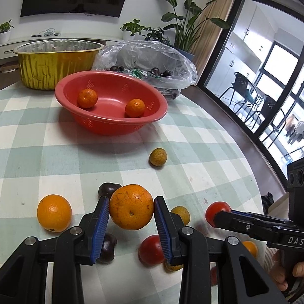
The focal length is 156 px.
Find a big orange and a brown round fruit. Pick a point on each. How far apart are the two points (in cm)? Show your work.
Big orange: at (131, 210), depth ≈ 11.3 cm
Brown round fruit: at (158, 157), depth ≈ 22.3 cm
Offset across the image ≈ 5.8 cm
Depth offset = 22.3 − 11.3 = 11.0 cm
Total distance = √(offset across the image² + depth offset²) = √(5.8² + 11.0²) = 12.4 cm
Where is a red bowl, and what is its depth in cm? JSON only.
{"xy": [111, 86], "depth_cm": 31.5}
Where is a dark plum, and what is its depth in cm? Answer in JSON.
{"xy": [107, 189], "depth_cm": 16.7}
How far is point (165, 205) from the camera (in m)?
0.11
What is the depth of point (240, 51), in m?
1.82
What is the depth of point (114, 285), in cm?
11.8
